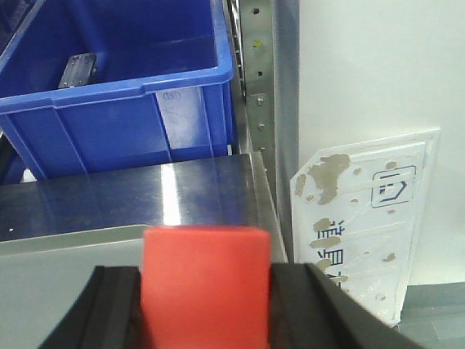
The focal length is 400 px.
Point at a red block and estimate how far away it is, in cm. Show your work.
Position in the image: (204, 300)
Endpoints: (141, 292), (268, 295)
Apparent span = √((268 − 141)² + (295 − 292)²) = 127 px
Actual span ≈ 3.3 cm
Depth = focal length × actual span / apparent span = 400 × 3.3 / 127 = 10.4 cm
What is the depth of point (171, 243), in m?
0.103
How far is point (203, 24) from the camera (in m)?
0.886
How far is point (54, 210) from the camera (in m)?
0.549
